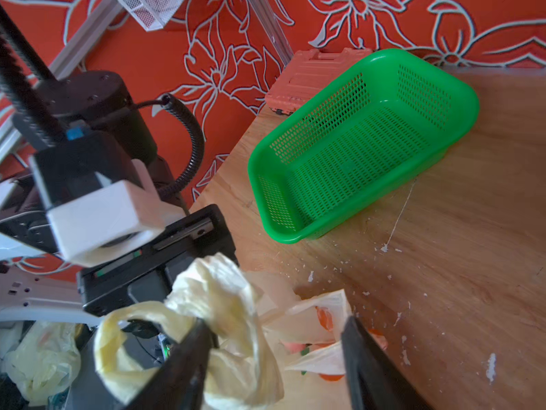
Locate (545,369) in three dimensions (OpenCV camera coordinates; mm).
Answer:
(298, 167, 248)

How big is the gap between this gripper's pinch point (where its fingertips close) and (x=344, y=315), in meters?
0.177

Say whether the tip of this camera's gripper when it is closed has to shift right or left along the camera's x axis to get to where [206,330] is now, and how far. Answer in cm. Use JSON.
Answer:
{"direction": "left", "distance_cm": 2.7}

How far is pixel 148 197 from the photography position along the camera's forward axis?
0.372 feet

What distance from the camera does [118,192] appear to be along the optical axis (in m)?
0.097

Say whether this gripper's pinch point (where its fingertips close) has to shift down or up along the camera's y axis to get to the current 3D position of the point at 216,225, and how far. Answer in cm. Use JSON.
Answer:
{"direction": "up", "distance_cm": 3.4}

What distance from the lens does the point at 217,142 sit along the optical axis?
79.9 cm

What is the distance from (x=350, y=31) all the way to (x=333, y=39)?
65 mm

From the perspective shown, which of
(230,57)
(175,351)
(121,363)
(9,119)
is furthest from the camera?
(230,57)

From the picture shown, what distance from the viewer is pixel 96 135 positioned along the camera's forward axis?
0.341ft

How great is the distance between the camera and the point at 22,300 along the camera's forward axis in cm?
33.3

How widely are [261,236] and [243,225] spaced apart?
2.92 inches

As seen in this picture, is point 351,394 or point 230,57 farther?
point 230,57

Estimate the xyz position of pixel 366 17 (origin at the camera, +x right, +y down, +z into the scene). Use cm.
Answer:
(21.8, -40.5, 51.8)

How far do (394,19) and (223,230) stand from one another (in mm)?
579

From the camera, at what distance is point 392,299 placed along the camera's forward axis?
1.152 feet

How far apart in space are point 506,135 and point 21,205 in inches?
24.94

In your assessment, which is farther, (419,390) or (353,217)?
(353,217)

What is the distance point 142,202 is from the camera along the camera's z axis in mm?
105

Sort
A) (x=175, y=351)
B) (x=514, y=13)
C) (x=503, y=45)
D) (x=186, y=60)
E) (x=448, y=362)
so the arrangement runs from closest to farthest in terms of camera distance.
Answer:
(x=175, y=351), (x=448, y=362), (x=514, y=13), (x=503, y=45), (x=186, y=60)

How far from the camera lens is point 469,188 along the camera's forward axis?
1.163 feet

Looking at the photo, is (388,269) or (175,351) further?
(388,269)

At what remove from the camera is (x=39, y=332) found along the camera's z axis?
2.485ft

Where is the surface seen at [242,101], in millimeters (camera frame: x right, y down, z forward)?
(-106, -336, 798)

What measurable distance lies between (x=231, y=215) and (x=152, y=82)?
1.301 ft

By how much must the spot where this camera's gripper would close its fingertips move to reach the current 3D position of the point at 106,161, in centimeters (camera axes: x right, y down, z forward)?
(-7.5, -6.6, 0.4)

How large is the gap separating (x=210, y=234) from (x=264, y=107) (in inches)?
26.92
